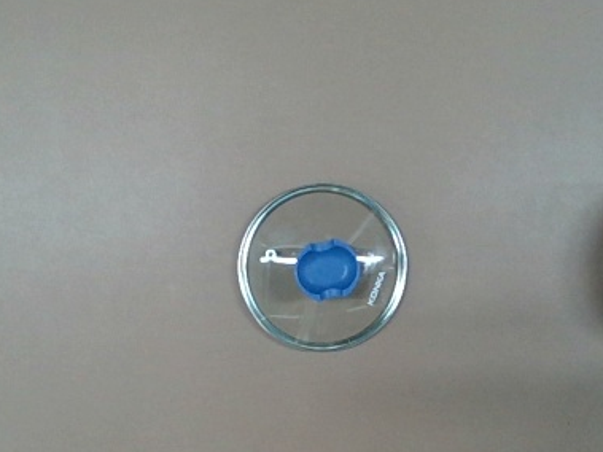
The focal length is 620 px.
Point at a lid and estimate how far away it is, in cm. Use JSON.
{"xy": [323, 252], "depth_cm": 58.8}
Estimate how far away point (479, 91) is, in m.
0.629
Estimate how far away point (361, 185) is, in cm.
63.6
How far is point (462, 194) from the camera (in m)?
0.636
